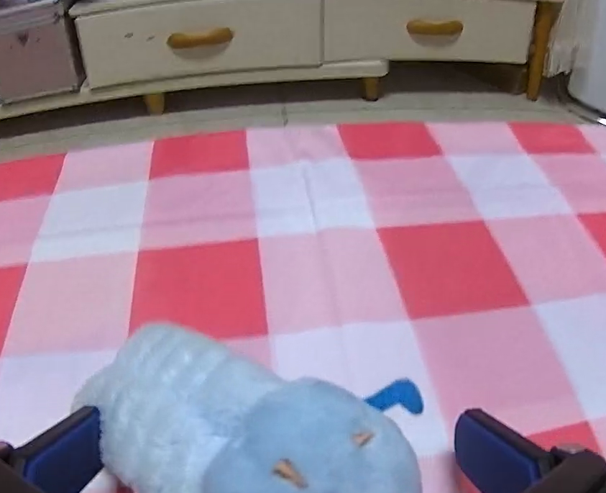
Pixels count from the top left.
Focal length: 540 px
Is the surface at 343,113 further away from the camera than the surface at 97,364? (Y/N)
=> Y
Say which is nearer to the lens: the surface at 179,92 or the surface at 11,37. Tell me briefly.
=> Closer: the surface at 11,37
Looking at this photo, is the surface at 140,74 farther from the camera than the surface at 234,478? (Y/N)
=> Y
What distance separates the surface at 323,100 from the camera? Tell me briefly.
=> 121.4 centimeters from the camera.
